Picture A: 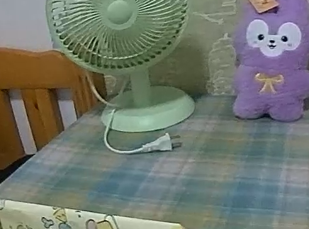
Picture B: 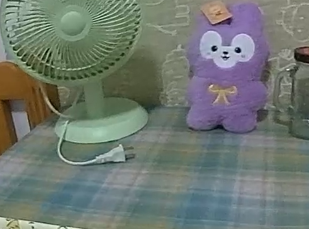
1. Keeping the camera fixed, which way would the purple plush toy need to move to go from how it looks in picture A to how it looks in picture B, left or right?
Left.
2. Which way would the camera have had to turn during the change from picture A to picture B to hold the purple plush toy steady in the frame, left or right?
Left.
